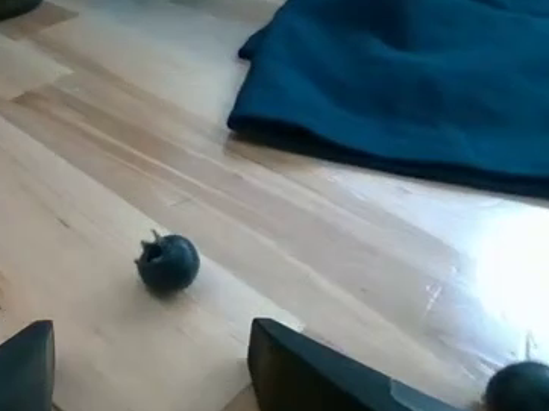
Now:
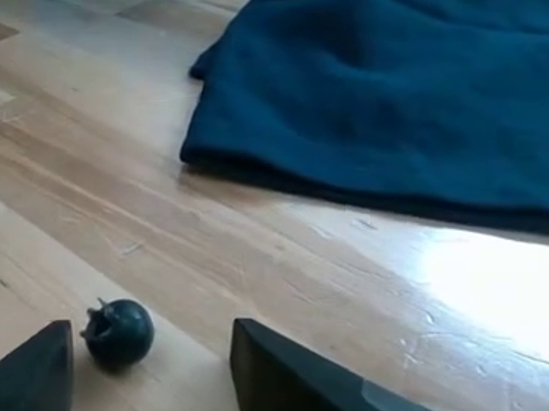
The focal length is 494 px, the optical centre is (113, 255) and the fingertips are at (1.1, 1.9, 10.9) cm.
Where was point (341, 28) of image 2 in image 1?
[389, 13]
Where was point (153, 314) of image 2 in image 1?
[198, 250]
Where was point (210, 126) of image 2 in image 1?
[256, 99]
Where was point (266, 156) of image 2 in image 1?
[308, 127]
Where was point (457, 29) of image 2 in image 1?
[508, 16]
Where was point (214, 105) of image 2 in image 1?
[260, 81]
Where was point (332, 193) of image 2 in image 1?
[370, 160]
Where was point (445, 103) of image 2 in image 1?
[489, 84]
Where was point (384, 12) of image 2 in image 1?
[433, 0]
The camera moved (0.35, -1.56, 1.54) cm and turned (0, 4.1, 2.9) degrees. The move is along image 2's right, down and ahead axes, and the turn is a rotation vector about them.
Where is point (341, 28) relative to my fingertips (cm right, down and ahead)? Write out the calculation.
Same point in image 1: (389, 13)
Lens distortion: small
Corrected for the turn = (389, 13) rotated by (0, -4.1, -2.9) degrees = (332, 9)
Shift in y = 9 - 28 = -19 px
Pixels from centre = 9 - 255 = -246 px
Depth = (focal length * move down - pixels from centre * move ahead) / shift = (494 * (-1.56) - (-246) * 1.54) / (-19) = (-770.64 - (-378.84)) / (-19) = -391.8 / (-19) = 20.6 cm
Right of the camera ~ 9.6 cm
Down from the camera ~ -9.6 cm
Offset = (right, down, depth) - fingertips = (9.6, -9.6, 20.6) - (1.1, 1.9, 10.9) = (8.5, -11.5, 9.7) cm
Would the fingertips close on that exact spot? no
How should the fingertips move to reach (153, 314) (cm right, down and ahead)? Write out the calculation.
Same point in image 1: (198, 250)
Lens distortion: small
Corrected for the turn = (198, 250) rotated by (0, -4.1, -2.9) degrees = (162, 247)
Shift in y = 247 - 314 = -67 px
Pixels from centre = 247 - 255 = -8 px
Depth = (focal length * move down - pixels from centre * move ahead) / shift = (494 * (-1.56) - (-8) * 1.54) / (-67) = (-770.64 - (-12.32)) / (-67) = -758.32 / (-67) = 11.3 cm
Right of the camera = (x - centre x) * depth / focal length = (153 - 113) * 11.3 / 494 = 0.9 cm
Down from the camera = (y - centre y) * depth / focal length = (314 - 255) * 11.3 / 494 = 1.3 cm
Offset = (right, down, depth) - fingertips = (0.9, 1.3, 11.3) - (1.1, 1.9, 10.9) = (-0.2, -0.6, 0.4) cm
Would the fingertips close on that exact spot? maybe
